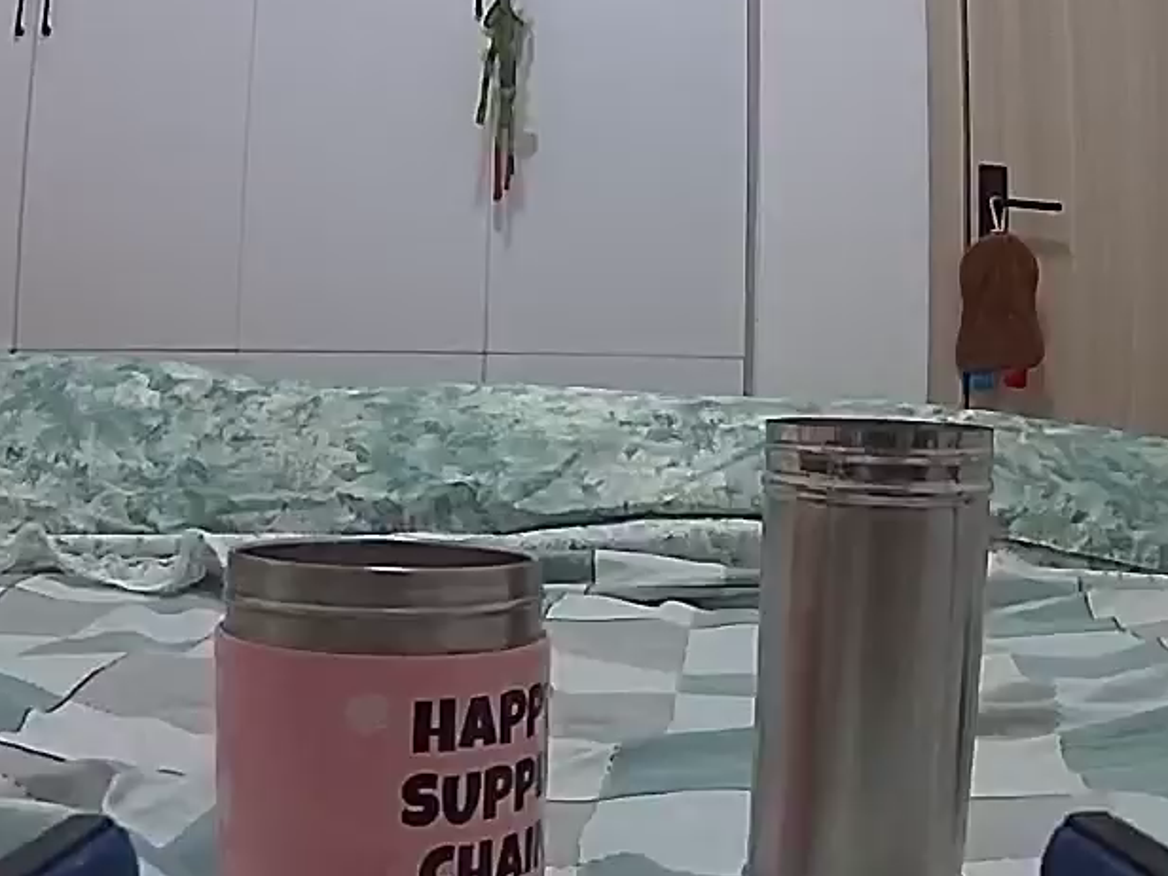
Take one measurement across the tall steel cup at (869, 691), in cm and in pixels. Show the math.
Real span ≈ 6.0 cm
Opposite edges: (757, 685), (977, 697)
Apparent span = √((977 - 757)² + (697 - 685)²) = 220 px
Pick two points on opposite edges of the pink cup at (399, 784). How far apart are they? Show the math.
Real span ≈ 7.9 cm
Opposite edges: (217, 784), (545, 784)
Apparent span = 545 - 217 = 328 px
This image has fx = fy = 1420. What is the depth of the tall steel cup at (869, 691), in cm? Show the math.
Distance = focal length × real span / apparent span = 1420 × 6.0 / 220 = 38.7 cm
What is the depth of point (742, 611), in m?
1.05
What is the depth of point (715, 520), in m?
1.13
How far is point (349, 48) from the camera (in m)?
2.39
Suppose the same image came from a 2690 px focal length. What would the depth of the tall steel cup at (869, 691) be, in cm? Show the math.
Distance = focal length × real span / apparent span = 2690 × 6.0 / 220 = 73.4 cm
